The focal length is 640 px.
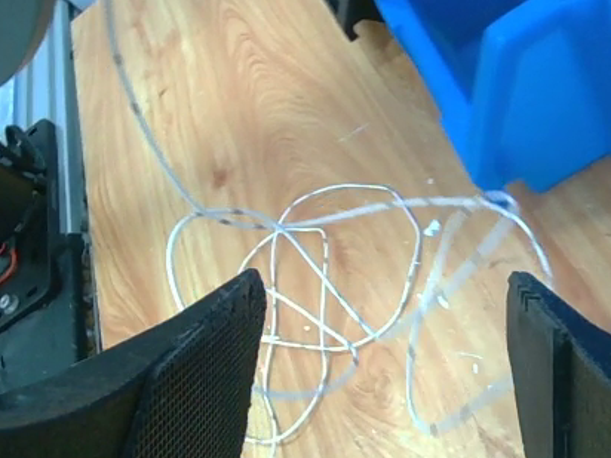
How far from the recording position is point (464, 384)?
0.282 m

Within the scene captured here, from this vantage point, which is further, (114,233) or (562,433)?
(114,233)

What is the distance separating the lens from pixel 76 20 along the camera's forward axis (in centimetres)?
70.3

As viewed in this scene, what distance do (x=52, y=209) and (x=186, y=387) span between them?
1.545 feet

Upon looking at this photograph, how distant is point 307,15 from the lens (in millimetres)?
473

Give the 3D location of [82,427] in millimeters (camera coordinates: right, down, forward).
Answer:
(-22, 20, 71)

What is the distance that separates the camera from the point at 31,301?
1.598 ft

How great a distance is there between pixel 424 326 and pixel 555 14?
162 millimetres

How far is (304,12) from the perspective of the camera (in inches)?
18.79

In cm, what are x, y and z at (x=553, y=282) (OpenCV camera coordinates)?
(11.3, 2.4, 27.7)

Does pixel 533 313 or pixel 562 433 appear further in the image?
pixel 533 313

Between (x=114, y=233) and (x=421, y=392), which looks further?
(x=114, y=233)

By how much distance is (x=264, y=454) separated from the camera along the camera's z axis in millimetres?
330

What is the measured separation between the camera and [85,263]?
1.665 feet

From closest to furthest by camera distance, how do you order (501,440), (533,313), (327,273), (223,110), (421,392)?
(533,313), (501,440), (421,392), (327,273), (223,110)

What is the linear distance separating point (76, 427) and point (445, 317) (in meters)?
0.250

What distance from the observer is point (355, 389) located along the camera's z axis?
0.315 meters

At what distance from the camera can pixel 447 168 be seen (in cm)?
33.9

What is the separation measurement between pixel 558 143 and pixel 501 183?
0.031 meters

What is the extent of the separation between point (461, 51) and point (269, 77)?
0.156m

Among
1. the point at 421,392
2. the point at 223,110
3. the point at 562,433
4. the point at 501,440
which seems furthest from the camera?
the point at 223,110

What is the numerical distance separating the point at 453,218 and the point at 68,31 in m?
0.528

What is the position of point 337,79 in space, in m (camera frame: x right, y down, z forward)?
(0.022, -0.100, 0.423)
